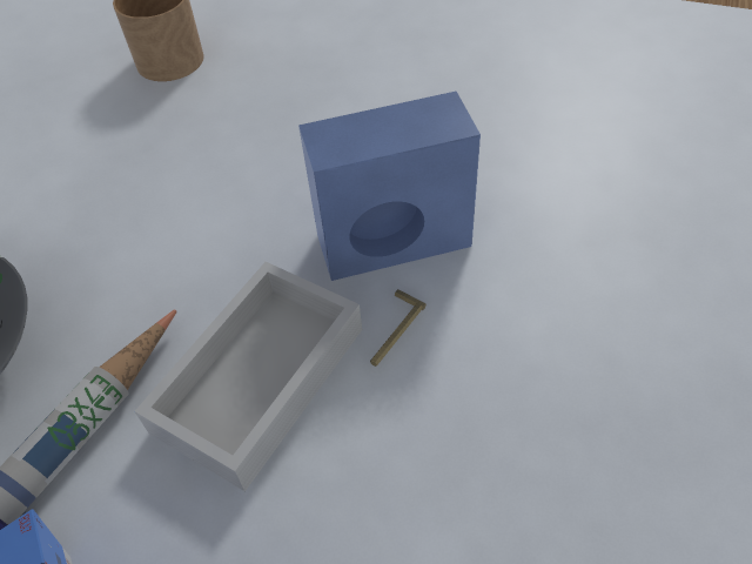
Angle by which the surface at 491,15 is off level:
0°
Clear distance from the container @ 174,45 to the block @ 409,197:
5.9 inches
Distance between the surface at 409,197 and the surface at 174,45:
7.5 inches
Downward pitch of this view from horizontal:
52°
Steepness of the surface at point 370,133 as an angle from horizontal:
0°
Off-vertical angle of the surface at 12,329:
48°
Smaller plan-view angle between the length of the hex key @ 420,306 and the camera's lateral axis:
55°
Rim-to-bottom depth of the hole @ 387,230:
0.4 inches
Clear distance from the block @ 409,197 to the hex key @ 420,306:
0.6 inches
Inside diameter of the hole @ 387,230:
1.3 inches
